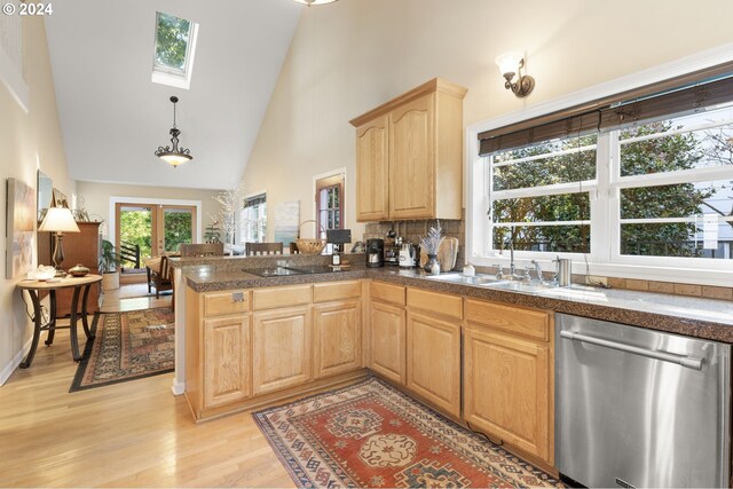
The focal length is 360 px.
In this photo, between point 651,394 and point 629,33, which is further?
point 629,33

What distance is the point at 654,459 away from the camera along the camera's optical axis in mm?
1448

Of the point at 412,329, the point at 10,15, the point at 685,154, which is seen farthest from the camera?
the point at 10,15

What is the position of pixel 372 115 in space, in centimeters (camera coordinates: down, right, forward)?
(-122, 6, 343)

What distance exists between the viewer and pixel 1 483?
175cm

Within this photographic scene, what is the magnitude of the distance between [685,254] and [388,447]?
194 centimetres

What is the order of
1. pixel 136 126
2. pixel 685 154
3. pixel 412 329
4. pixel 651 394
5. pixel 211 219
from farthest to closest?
pixel 211 219 → pixel 136 126 → pixel 412 329 → pixel 685 154 → pixel 651 394

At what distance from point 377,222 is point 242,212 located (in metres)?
5.70

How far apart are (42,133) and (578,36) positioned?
19.6ft

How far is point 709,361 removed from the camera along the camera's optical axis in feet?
4.24

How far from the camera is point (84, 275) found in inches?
153

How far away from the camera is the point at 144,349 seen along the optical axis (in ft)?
12.3

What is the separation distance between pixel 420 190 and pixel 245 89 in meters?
5.30

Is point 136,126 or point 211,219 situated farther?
point 211,219

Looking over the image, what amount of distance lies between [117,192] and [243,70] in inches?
183

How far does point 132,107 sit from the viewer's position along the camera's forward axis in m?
6.40

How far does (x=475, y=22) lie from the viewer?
2898mm

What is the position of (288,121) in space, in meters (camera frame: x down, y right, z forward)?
(-2.14, -1.37, 6.34)

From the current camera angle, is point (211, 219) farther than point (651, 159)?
Yes

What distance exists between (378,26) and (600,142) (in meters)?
2.85

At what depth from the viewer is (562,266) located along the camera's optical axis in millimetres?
2205

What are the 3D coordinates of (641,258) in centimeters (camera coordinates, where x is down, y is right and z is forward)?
(8, 159, 210)

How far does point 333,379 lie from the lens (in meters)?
2.90
